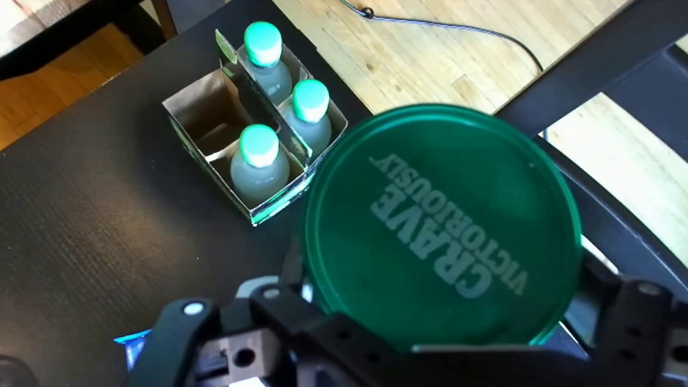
Question: Tell me which of point (351,295) and point (679,5) is more distant from the lens.
Answer: point (679,5)

Question: So how far is point (351,295) from point (412,286), in cm? Roughly is fine.
Answer: 2 cm

Question: Camera distance of point (412,286), in cm? Roughly is fine.
Answer: 13 cm

